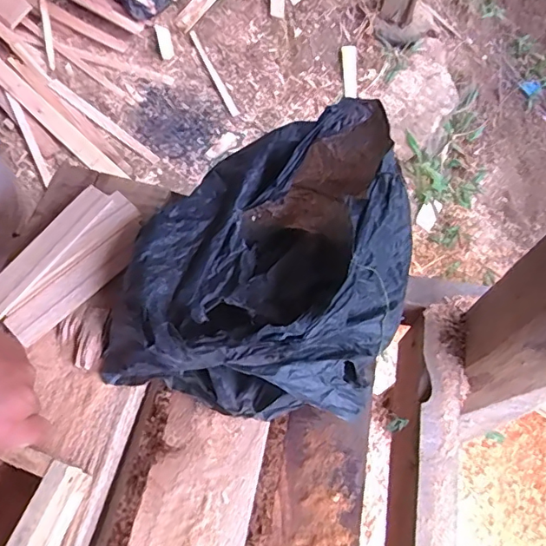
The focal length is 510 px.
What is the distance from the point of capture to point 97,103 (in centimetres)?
147.4

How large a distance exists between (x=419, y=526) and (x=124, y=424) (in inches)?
11.03

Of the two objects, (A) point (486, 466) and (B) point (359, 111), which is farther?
(A) point (486, 466)

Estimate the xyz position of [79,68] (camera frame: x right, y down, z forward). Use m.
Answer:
(-0.565, -0.597, 1.503)

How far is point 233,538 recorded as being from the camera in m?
0.429

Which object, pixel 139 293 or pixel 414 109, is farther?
pixel 414 109

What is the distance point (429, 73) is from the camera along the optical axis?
1.579 metres

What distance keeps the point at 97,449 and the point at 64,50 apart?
4.615 ft

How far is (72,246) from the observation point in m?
0.487

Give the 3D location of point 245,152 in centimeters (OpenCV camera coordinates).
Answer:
(-2.7, -11.8, 50.5)

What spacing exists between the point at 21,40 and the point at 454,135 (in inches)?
54.05

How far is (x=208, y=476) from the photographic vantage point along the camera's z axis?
1.466 ft

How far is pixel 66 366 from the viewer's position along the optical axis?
0.471m

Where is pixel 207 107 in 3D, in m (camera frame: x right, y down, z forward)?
(-0.194, -0.486, 1.512)

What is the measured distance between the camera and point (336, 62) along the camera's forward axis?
160.5cm

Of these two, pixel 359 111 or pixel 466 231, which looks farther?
pixel 466 231

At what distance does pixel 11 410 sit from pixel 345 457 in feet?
0.912

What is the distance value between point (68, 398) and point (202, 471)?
0.455 ft

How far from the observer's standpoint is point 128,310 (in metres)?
0.432

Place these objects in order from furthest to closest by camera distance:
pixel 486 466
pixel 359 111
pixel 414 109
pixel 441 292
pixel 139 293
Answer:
1. pixel 414 109
2. pixel 486 466
3. pixel 441 292
4. pixel 359 111
5. pixel 139 293

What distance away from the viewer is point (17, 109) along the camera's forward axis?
1423mm

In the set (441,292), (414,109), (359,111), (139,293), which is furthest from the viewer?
(414,109)

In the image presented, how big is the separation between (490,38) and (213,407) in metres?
1.802
